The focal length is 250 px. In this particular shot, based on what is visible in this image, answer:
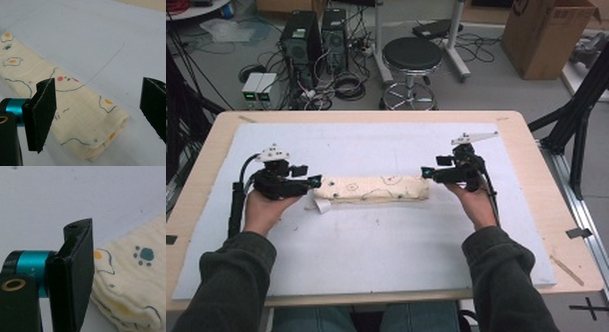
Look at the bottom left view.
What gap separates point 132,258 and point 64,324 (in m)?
0.101

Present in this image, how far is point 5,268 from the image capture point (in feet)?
0.272

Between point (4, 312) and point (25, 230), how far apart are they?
0.491 feet

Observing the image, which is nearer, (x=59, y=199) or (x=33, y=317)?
(x=33, y=317)

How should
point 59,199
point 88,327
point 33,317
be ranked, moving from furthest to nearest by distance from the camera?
point 59,199 → point 88,327 → point 33,317

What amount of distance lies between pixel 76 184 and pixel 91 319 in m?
0.130

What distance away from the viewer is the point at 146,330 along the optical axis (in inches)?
5.38

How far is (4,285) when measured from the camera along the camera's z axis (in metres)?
0.072

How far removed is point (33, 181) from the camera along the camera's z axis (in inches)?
9.47

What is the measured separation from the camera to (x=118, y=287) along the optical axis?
0.150 meters

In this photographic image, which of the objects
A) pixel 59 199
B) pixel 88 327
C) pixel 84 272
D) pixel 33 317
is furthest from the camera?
pixel 59 199

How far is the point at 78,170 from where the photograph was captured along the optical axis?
25.3 centimetres

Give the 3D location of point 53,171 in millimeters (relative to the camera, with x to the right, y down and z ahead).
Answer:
(-29, -76, 251)

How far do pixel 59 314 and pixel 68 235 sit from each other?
2.8cm

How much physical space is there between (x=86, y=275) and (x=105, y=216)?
136mm

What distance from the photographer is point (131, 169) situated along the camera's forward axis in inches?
10.13

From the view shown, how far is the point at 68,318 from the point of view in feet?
0.255

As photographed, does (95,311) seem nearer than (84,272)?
No

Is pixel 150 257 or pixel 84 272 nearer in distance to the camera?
pixel 84 272

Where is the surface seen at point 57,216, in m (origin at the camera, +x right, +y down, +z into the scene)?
(-0.020, -0.027, 0.217)

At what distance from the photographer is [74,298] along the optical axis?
0.077m

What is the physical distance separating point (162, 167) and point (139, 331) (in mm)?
189

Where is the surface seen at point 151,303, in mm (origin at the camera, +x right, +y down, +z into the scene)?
(37, 29, 134)
